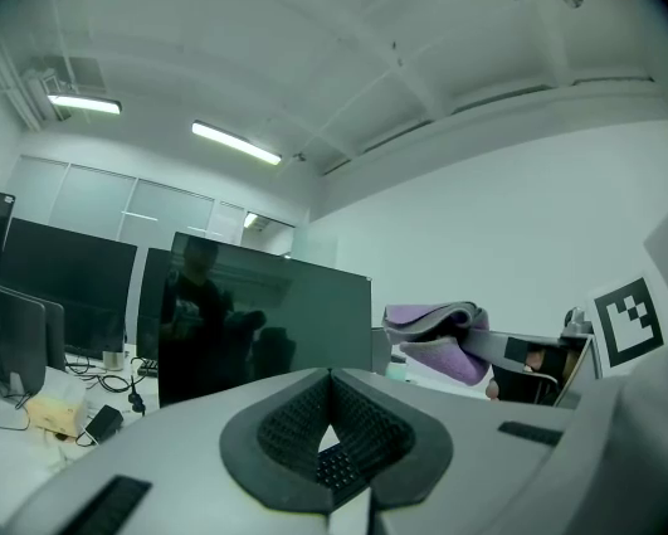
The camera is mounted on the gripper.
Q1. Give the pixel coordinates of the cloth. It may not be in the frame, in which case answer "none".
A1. (437, 334)

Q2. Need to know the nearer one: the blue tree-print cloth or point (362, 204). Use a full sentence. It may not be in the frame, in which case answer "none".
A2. none

